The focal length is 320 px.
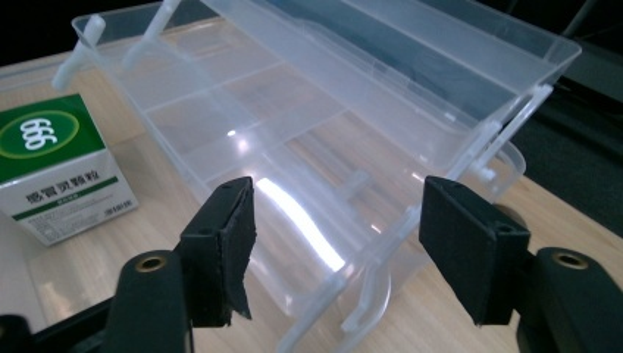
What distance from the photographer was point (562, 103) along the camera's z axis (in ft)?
5.345

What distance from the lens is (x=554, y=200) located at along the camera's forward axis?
14.01 inches

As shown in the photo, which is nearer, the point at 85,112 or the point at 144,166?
the point at 85,112

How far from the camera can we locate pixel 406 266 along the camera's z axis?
28.8 cm

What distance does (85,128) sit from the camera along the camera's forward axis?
0.824 ft

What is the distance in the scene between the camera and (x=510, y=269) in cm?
6.8

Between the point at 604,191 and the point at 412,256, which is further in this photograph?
the point at 604,191

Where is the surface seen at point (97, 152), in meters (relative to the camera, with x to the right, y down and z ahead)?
(-0.160, -0.019, 0.239)

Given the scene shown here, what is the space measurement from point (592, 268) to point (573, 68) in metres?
1.741

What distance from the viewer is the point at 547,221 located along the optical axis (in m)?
0.336

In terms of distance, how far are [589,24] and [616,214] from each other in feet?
2.846

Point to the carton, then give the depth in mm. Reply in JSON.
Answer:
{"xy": [59, 168], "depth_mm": 228}

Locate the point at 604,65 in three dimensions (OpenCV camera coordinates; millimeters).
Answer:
(1185, -450, 1277)

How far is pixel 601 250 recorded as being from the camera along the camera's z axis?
318mm

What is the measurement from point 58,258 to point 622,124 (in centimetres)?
214.9

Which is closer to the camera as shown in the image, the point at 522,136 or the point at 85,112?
the point at 85,112

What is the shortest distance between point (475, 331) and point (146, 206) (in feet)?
1.014

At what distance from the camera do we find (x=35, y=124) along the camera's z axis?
0.249m
